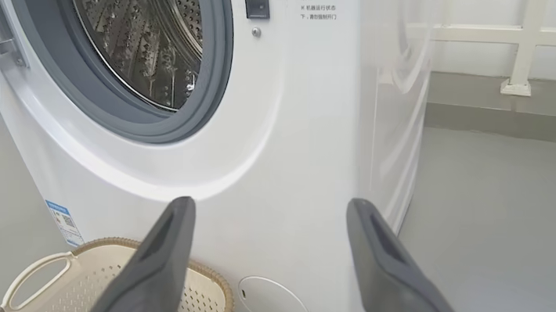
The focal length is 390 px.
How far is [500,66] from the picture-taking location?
1.155m

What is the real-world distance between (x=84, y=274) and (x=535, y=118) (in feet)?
3.538

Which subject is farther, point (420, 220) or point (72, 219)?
point (420, 220)

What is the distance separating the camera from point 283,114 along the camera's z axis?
0.363m

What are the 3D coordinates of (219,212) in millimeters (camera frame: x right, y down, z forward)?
(-74, 70, 474)

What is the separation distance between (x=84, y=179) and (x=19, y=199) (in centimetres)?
53.4

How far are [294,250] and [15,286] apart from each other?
386mm

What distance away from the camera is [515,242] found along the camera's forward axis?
0.710 metres

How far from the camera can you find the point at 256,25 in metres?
0.355

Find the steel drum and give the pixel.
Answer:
(134,7)

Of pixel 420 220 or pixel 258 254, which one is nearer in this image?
pixel 258 254

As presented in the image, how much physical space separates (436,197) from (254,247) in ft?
1.709

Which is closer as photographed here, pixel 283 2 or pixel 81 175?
pixel 283 2

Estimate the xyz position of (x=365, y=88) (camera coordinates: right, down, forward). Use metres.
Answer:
(0.073, -0.057, 0.335)

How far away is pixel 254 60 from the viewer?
373 mm

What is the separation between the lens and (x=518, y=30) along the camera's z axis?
40.96 inches

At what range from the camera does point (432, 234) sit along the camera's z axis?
746mm

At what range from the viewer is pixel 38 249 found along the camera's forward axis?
2.578 ft
